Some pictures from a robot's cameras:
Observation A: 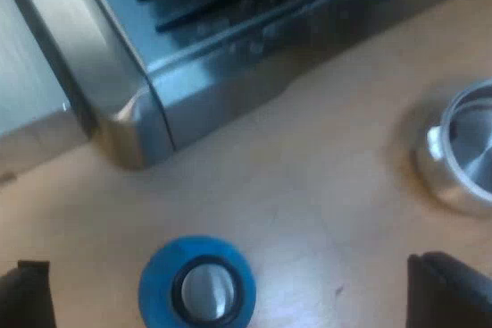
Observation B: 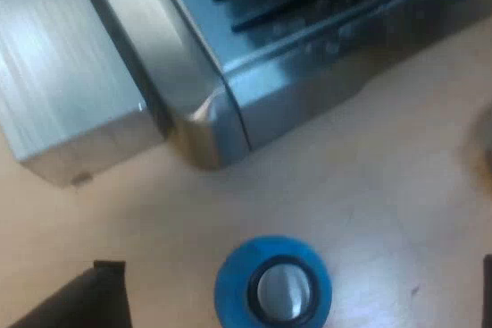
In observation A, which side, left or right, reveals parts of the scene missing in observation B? right
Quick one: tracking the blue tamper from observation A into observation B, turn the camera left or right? right
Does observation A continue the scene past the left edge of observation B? no
